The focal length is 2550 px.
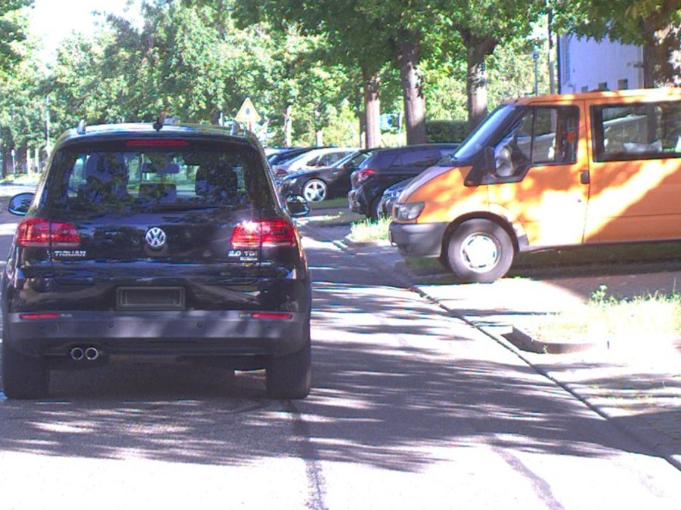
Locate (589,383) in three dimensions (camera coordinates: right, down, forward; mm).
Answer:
(1580, 805, 16249)

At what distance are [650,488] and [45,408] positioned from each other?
14.1 feet

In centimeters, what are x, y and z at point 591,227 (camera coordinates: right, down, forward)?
(270, -30, 2754)

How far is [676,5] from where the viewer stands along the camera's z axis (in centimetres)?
3061

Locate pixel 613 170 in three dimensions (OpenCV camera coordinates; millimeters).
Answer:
(2930, -903, 27430)

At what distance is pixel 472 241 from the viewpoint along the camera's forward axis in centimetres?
2754

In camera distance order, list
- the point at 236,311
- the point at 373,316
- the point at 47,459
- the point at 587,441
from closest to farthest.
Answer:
the point at 47,459 → the point at 587,441 → the point at 236,311 → the point at 373,316

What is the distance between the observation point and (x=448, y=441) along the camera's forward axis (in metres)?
13.0

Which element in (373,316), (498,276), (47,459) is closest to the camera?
(47,459)

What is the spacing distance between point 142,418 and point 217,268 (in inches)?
36.4

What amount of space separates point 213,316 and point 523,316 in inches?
317

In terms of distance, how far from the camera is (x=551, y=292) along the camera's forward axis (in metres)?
24.3

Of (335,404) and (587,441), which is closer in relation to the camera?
(587,441)

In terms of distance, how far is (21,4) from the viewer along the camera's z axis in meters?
75.8

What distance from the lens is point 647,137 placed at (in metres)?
27.4

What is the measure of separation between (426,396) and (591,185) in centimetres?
1253

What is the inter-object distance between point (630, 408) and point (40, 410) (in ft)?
11.1

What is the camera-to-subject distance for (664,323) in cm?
1893

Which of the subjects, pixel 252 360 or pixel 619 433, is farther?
pixel 252 360

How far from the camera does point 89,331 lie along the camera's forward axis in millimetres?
14083

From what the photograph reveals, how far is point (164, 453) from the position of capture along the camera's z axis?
12.4 m

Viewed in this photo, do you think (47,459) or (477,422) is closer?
(47,459)

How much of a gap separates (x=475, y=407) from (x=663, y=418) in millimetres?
1132
